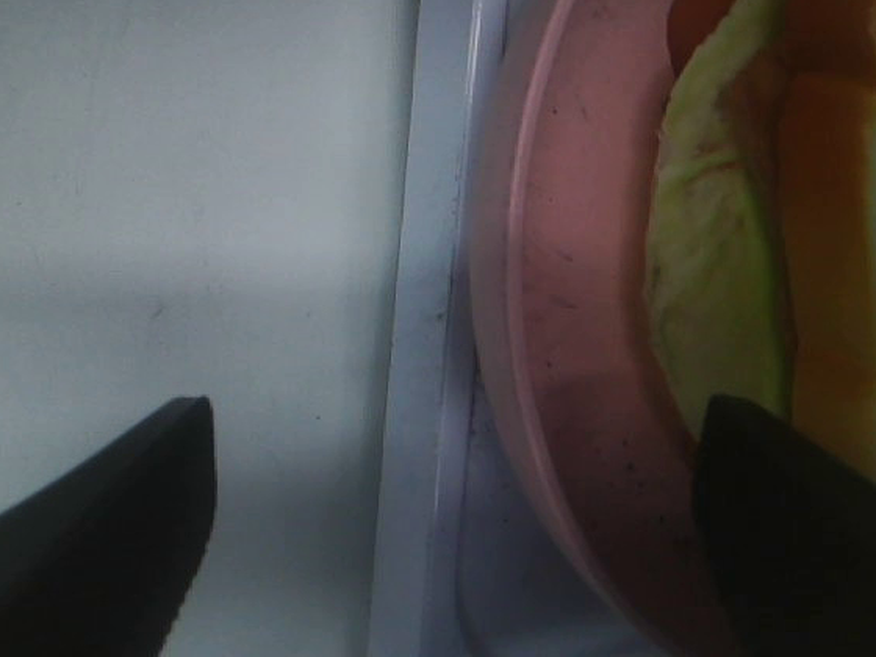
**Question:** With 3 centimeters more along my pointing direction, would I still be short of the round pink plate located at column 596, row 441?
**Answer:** Yes.

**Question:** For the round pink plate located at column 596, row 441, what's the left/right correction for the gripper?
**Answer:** 3 centimeters right.

